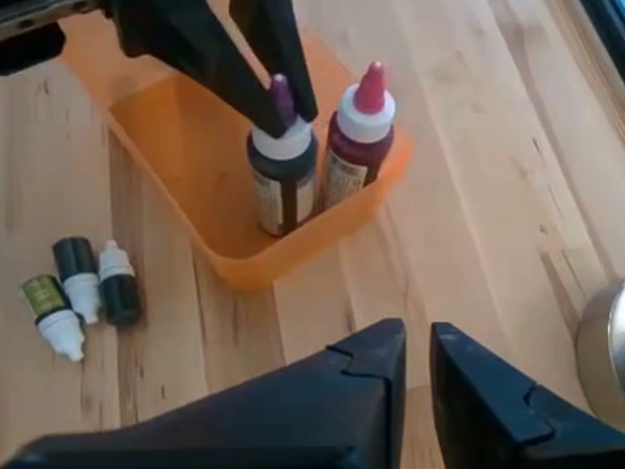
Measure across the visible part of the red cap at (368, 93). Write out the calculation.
True size ≈ 2.0 cm
Edge pixels: (368, 67), (368, 113)
Apparent size = 113 − 67 = 46 px
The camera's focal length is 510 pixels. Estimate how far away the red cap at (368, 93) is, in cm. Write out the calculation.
Depth = focal length × true size ÷ apparent size = 510 × 2.0 ÷ 46 = 22.2 cm
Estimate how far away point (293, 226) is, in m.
0.295
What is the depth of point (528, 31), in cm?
43.3
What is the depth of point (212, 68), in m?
0.201
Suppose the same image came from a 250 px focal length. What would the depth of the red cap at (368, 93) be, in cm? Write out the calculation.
Depth = focal length × true size ÷ apparent size = 250 × 2.0 ÷ 46 = 10.9 cm
